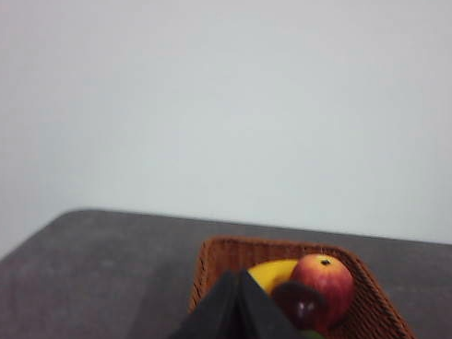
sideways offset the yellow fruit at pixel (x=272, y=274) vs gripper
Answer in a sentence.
I'd say 3.9 cm right.
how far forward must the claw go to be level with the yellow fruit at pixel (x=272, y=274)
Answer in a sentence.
The yellow fruit at pixel (x=272, y=274) is 30.8 cm ahead.
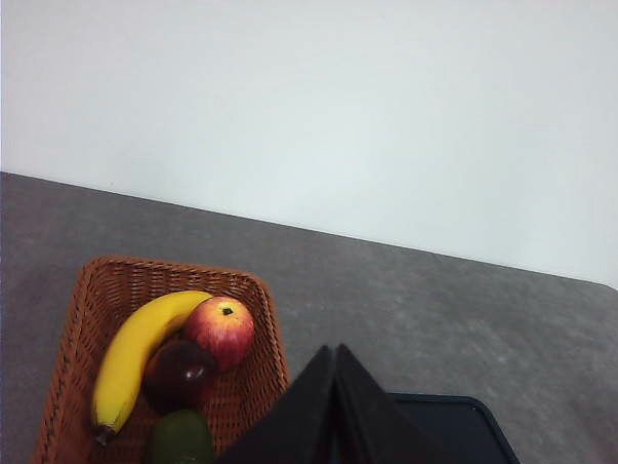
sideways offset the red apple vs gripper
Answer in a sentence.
I'd say 11.2 cm left.
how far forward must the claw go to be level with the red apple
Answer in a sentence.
The red apple is 29.2 cm ahead.
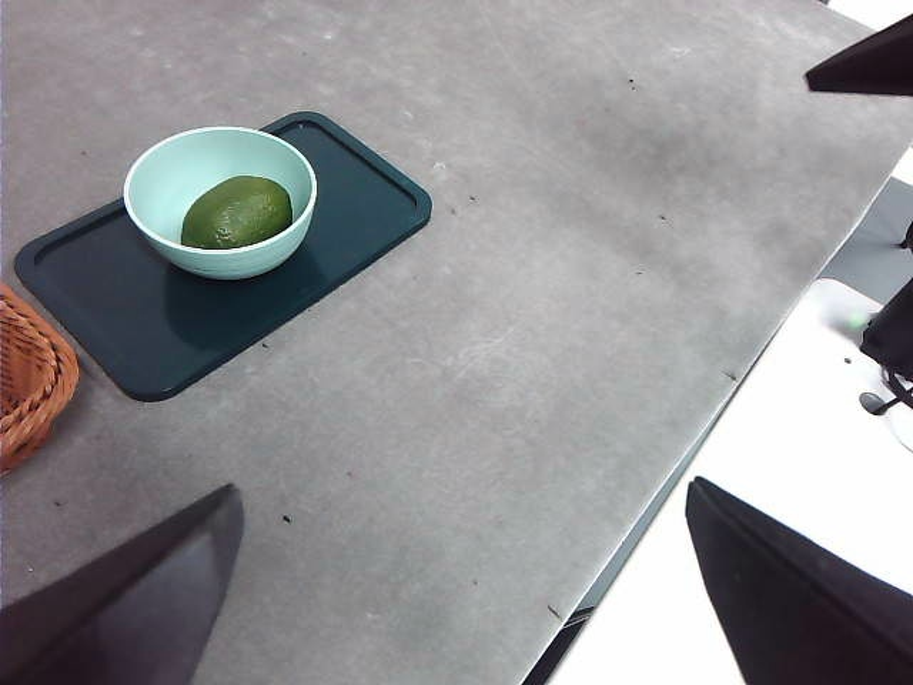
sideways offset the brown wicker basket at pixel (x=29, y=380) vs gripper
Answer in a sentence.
I'd say 24.9 cm left.
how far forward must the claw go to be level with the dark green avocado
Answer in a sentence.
The dark green avocado is 33.1 cm ahead.
